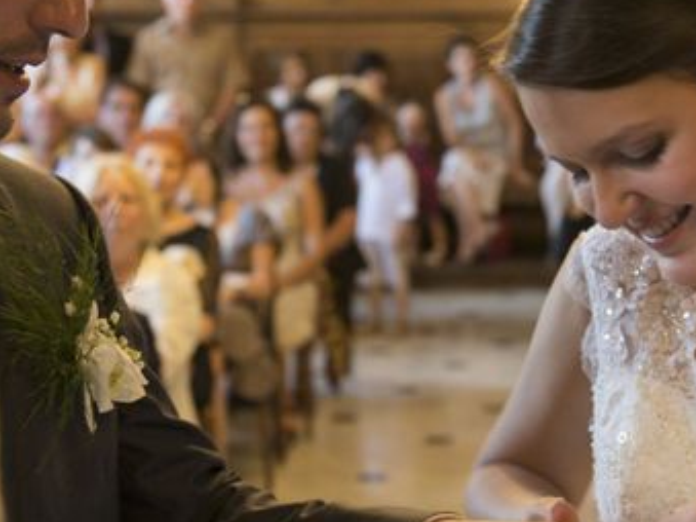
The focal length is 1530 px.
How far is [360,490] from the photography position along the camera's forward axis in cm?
634

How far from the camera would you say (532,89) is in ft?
5.71

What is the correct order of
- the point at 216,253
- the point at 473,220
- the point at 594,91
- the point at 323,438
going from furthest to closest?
1. the point at 473,220
2. the point at 323,438
3. the point at 216,253
4. the point at 594,91

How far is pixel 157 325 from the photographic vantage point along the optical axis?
5.18m

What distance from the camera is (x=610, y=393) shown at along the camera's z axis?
2.03 meters

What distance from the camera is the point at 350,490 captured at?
20.8 feet

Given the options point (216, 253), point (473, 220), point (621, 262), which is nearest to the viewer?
point (621, 262)

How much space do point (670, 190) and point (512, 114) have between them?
10514 mm

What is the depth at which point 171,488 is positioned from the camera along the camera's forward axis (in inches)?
71.6

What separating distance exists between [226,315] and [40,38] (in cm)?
500

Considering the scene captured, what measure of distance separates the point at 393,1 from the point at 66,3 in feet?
40.1

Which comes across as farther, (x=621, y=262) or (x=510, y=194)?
(x=510, y=194)

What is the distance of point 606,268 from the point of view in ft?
6.77

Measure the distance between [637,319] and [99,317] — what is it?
723 mm

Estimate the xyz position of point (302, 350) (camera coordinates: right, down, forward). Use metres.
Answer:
(-0.22, 0.43, 7.47)

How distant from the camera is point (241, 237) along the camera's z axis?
6963 millimetres

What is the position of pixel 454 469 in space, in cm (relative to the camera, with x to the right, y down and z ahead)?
(46, 90, 662)

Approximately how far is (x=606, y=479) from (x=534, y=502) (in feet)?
0.43

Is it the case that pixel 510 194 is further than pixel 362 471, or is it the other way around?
pixel 510 194

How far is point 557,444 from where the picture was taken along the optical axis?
2118 millimetres

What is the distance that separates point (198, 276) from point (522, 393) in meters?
3.63

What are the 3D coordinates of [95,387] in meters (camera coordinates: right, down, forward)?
(-0.27, 0.14, 1.67)
